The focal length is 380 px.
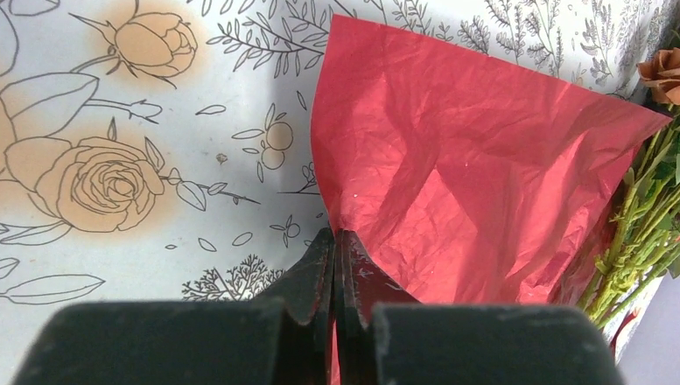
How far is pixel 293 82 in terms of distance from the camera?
4.85 inches

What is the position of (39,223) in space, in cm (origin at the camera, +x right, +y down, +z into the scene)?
(-7.5, 0.8, 9.4)

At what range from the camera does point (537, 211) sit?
0.246m

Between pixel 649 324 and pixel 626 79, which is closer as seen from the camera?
pixel 626 79

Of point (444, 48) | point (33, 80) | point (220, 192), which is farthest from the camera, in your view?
point (444, 48)

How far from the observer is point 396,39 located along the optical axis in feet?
0.459

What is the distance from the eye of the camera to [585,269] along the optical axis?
1.059 ft

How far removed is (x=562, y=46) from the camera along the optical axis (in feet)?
0.710

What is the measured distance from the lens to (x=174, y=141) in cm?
10.7

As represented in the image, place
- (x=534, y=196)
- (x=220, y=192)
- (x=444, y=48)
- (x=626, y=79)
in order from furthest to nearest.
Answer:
(x=626, y=79), (x=534, y=196), (x=444, y=48), (x=220, y=192)

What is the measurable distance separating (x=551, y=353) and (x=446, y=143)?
15.4 centimetres

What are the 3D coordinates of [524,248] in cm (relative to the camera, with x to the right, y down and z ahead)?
(12.6, 3.9, 25.4)

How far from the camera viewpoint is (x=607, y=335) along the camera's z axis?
1.887ft

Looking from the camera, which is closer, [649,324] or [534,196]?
[534,196]

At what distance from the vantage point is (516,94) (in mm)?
191

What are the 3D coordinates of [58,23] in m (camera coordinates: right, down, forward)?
(-0.063, -0.038, 0.084)

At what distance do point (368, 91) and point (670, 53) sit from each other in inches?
10.47

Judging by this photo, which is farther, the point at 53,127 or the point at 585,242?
the point at 585,242

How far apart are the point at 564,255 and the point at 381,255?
0.201 meters

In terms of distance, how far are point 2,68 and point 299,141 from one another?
78 millimetres

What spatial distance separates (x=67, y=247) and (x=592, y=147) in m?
0.293

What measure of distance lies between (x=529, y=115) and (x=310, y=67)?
0.455 feet

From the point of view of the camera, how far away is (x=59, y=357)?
31 mm
